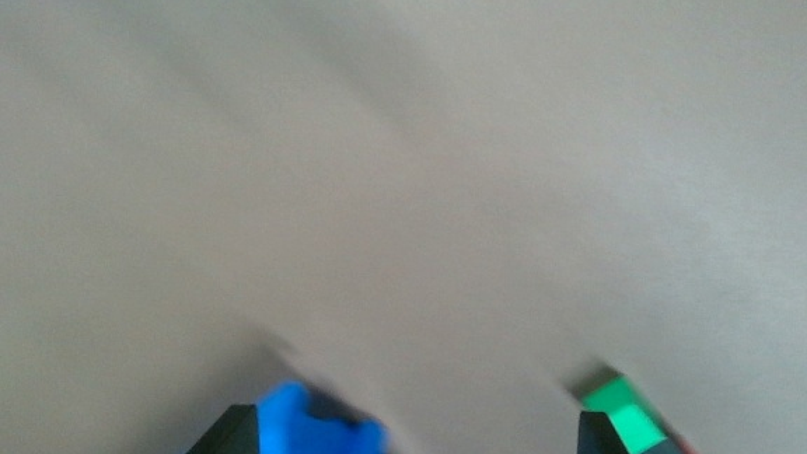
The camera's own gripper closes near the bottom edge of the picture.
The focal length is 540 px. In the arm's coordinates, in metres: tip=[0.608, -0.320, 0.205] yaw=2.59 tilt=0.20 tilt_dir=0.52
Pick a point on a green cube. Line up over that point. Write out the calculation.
Green cube: at (624, 414)
Where the gripper would land: (466, 254)
Gap right in the picture: about 0.104 m
Gap up in the picture: about -0.104 m
Picture right, in the arm's axes = (cos(yaw), sin(yaw)) = (cos(2.59), sin(2.59)) = (-0.852, 0.524)
Picture up, in the arm's axes = (-sin(yaw), cos(yaw)) = (-0.524, -0.852)
Move = gap right * picture right + gap up * picture up = 0.104 * (-0.852, 0.524) + (-0.104) * (-0.524, -0.852) = (-0.034, 0.143) m
Target = tip + move = (0.608, -0.320) + (-0.034, 0.143) = (0.574, -0.177) m
Length of the move = sqrt((-0.034)^2 + 0.143^2) = 0.147 m
Lined up already (within 0.02 m)? 0.147 >= 0.02, so no
